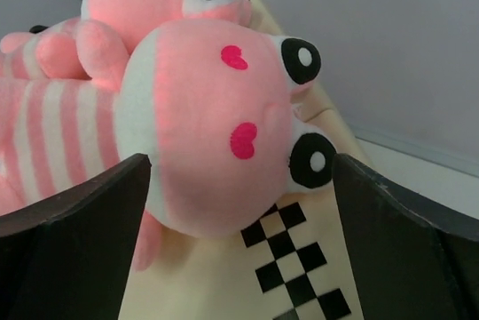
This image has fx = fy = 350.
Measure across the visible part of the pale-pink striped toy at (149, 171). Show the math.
Real size ≈ 11.6 cm
Edge pixels: (147, 35), (151, 261)
Apparent size = √((151 - 147)² + (261 - 35)²) = 226 px
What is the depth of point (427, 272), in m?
0.073
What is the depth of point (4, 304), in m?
0.063
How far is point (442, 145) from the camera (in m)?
0.628
